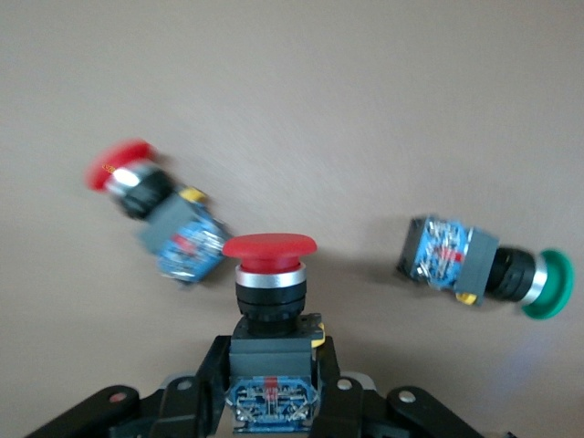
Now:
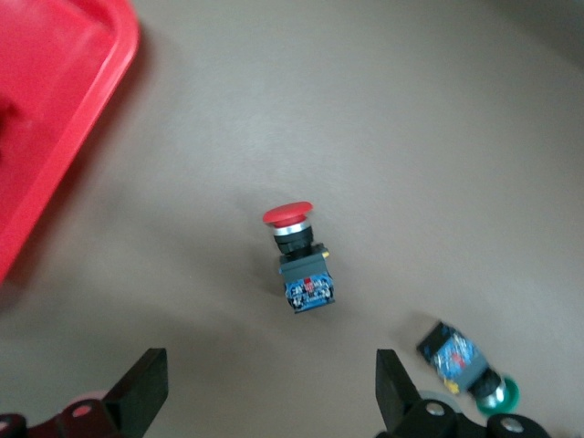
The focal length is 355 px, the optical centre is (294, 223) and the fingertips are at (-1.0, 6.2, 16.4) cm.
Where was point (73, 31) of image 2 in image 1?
out of view
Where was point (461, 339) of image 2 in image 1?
[441, 225]
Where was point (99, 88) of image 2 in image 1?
out of view
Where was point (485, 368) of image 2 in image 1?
[495, 248]
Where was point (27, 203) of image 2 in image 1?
out of view
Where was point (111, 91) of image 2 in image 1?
out of view
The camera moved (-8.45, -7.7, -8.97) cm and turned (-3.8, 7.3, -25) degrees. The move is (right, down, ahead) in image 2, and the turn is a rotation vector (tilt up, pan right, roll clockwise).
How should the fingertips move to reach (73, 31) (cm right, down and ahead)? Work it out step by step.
In image 1: out of view, so can't triangulate
Depth by eye ≈ 25.6 cm
Right of the camera ≈ -16.2 cm
Down from the camera ≈ -14.0 cm
Offset = (right, down, depth) − fingertips = (-16.2, -14.0, 25.6) − (-1.0, 6.2, 16.4) = (-15.2, -20.2, 9.2) cm
Between the fingers? no
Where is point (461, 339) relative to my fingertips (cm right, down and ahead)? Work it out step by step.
In image 1: (441, 225)
Lens distortion: small
Corrected for the turn = (441, 225) rotated by (3.8, -7.3, 25) degrees = (382, 252)
Disparity in y = 252 − 339 = -87 px
Pixels from centre = 252 − 223 = 29 px
Depth = (focal length × move down − pixels from centre × move ahead) / disparity = (355 × (-7.7) − 29 × (-8.97)) / (-87) = (-2733.5 − (-260.13)) / (-87) = -2473.37 / (-87) = 28.4 cm
Right of the camera ≈ 13.5 cm
Down from the camera ≈ 9.5 cm
Offset = (right, down, depth) − fingertips = (13.5, 9.5, 28.4) − (-1.0, 6.2, 16.4) = (14.5, 3.3, 12.0) cm
Between the fingers? no
